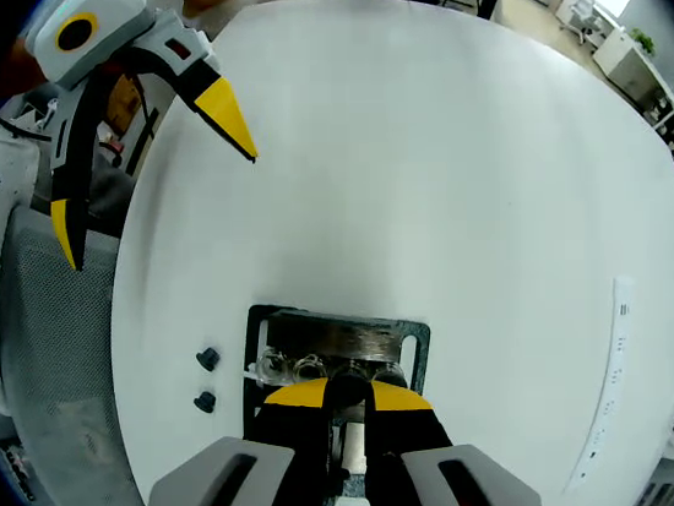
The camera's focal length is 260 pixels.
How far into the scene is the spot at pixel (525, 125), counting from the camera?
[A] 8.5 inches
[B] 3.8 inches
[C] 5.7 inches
[A]
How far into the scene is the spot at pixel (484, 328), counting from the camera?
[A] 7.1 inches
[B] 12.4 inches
[A]
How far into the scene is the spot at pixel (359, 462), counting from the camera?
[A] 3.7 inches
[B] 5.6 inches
[B]
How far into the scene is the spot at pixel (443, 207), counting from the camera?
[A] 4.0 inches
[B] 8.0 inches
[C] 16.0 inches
[B]
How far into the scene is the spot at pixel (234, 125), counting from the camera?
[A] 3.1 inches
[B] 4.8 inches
[B]
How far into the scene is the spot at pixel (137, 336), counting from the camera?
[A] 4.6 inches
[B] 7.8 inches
[B]
